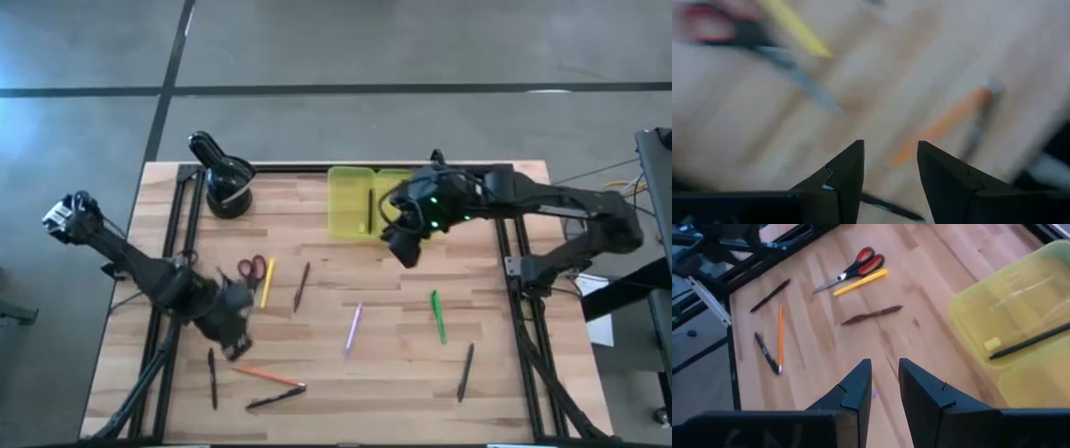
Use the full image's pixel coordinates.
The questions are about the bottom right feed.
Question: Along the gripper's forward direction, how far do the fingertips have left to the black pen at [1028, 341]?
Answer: 20.9 cm

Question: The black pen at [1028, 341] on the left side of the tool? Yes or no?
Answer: No

